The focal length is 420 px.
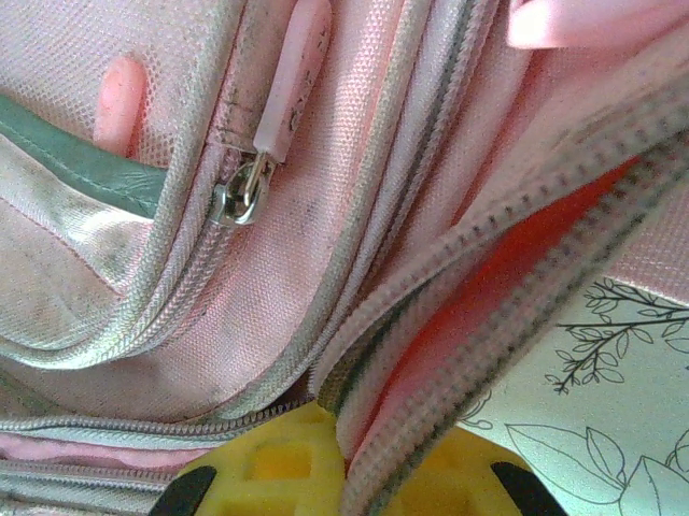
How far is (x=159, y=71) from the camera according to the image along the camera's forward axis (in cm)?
8.1

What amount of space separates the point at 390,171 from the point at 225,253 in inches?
1.42

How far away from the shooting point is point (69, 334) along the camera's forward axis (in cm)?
9.4

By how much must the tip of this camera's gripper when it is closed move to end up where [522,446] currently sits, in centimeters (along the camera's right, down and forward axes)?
(4.1, 1.0, 0.7)

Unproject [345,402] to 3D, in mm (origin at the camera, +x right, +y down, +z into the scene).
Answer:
(0, 25, 72)

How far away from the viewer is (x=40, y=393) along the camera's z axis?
115 millimetres

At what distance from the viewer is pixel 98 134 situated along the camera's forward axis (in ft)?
0.293

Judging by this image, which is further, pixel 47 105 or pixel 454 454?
pixel 47 105

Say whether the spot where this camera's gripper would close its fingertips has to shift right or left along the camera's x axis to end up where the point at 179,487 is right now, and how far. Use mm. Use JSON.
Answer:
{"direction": "left", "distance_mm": 25}

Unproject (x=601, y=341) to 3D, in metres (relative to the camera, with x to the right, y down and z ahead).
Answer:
(0.056, 0.019, 0.092)

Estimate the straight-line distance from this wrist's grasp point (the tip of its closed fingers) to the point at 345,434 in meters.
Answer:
0.023

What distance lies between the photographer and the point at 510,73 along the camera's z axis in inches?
2.63

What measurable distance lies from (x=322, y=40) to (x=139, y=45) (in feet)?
0.127

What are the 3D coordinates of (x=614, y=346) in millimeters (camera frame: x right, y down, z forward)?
(58, 19, 91)

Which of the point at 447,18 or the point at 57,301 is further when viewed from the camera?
the point at 57,301

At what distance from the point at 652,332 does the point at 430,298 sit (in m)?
0.059

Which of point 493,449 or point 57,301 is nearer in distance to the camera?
point 493,449

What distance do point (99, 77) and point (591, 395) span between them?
127 mm

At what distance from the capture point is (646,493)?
89 mm

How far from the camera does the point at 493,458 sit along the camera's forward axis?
6.4 cm

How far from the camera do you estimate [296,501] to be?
5.7 cm

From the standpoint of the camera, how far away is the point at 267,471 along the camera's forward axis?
0.066 meters

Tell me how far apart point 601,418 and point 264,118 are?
0.311 feet

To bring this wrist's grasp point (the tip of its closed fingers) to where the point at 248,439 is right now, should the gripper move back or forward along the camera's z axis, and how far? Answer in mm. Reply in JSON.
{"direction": "back", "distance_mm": 22}
